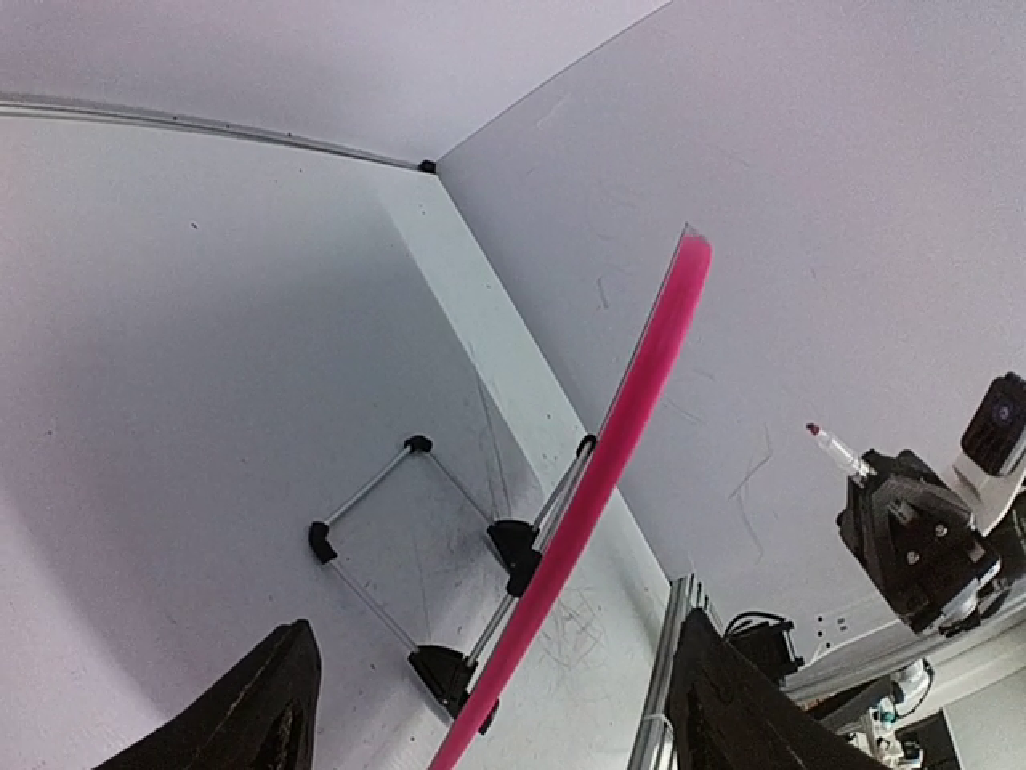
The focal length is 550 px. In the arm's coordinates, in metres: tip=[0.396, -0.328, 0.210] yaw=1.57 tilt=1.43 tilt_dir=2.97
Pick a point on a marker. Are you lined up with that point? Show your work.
Marker: pixel (845, 457)
Where the gripper would land, going straight down: (147, 719)
Offset right in the picture: about 0.143 m
Offset up in the picture: about 0.100 m
Picture right, in the arm's axes = (cos(yaw), sin(yaw)) = (cos(1.57), sin(1.57)) = (0.001, 1.000)
Picture up, in the arm's axes = (-sin(yaw), cos(yaw)) = (-1.000, 0.001)
Move = offset right * picture right + offset up * picture up = 0.143 * (0.001, 1.000) + 0.100 * (-1.000, 0.001) = (-0.100, 0.143) m
Goal = tip + move = (0.396, -0.328) + (-0.100, 0.143) = (0.296, -0.185) m
Distance to move = sqrt((-0.100)^2 + 0.143^2) = 0.174 m
Lined up (within 0.02 m)? 0.174 >= 0.02, so no
